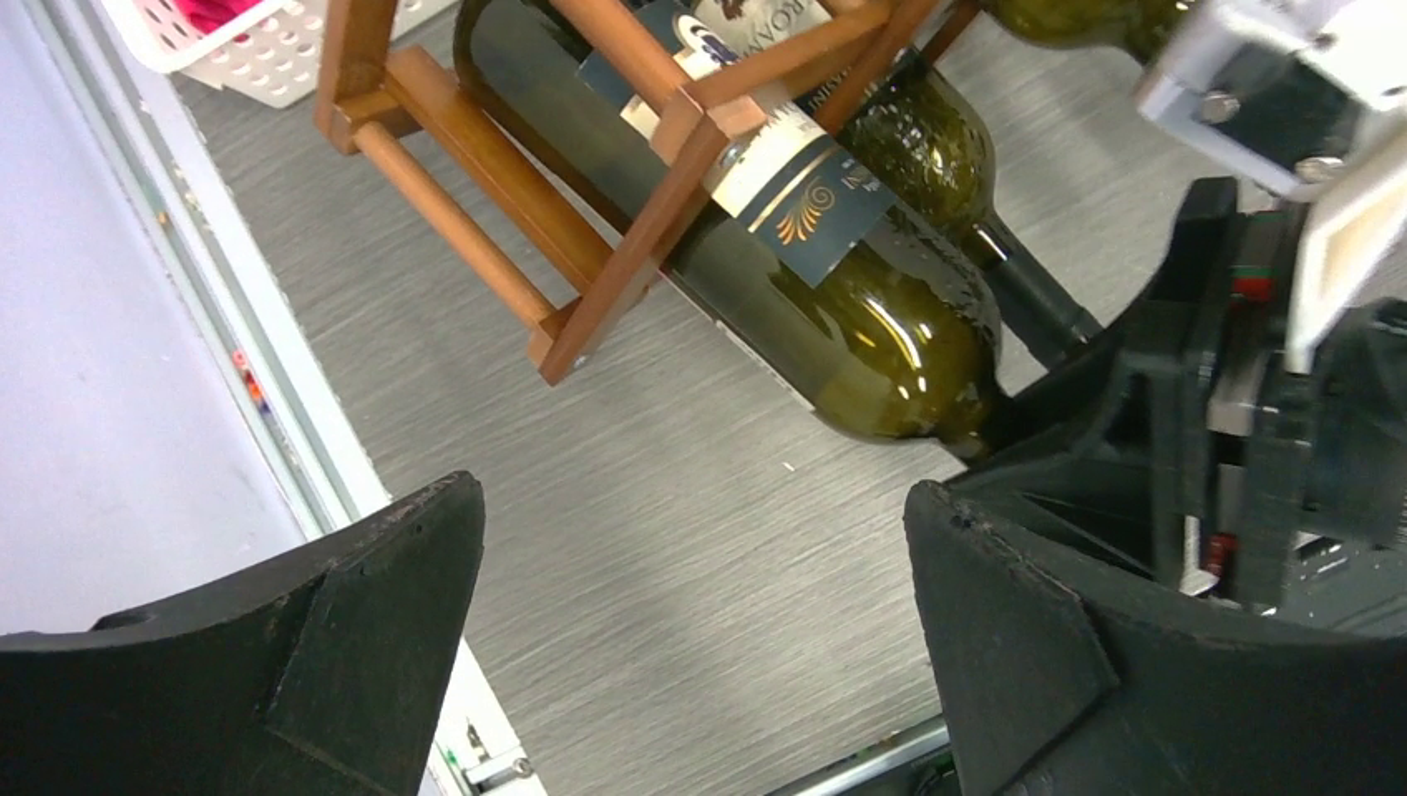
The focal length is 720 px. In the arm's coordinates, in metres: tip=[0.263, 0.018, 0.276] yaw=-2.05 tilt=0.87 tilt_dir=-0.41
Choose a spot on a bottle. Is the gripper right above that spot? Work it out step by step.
Bottle: pixel (833, 286)
Spot straight below the gripper: (737, 429)
Offset right in the image ~ 0.037 m
Offset up in the image ~ 0.054 m
Image right, in the arm's axes = (cos(yaw), sin(yaw)) = (cos(-2.05), sin(-2.05)) = (-0.461, -0.887)
Image up, in the arm's axes = (-sin(yaw), cos(yaw)) = (0.887, -0.461)
Move = offset right * image right + offset up * image up = 0.037 * (-0.461, -0.887) + 0.054 * (0.887, -0.461) = (0.031, -0.058) m
Target = tip + move = (0.263, 0.018) + (0.031, -0.058) = (0.294, -0.040) m
Length of the move = sqrt(0.031**2 + (-0.058)**2) = 0.066 m
Lined up (within 0.02 m)? 0.066 >= 0.02, so no
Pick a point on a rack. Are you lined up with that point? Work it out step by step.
Rack: pixel (394, 95)
Spot straight below the gripper: (737, 429)
Offset right in the image ~ -0.118 m
Offset up in the image ~ 0.128 m
Image right, in the arm's axes = (cos(yaw), sin(yaw)) = (cos(-2.05), sin(-2.05)) = (-0.461, -0.887)
Image up, in the arm's axes = (-sin(yaw), cos(yaw)) = (0.887, -0.461)
Move = offset right * image right + offset up * image up = -0.118 * (-0.461, -0.887) + 0.128 * (0.887, -0.461) = (0.168, 0.046) m
Target = tip + move = (0.263, 0.018) + (0.168, 0.046) = (0.431, 0.064) m
Length of the move = sqrt(0.168**2 + 0.046**2) = 0.174 m
Lined up (within 0.02 m)? 0.174 >= 0.02, so no
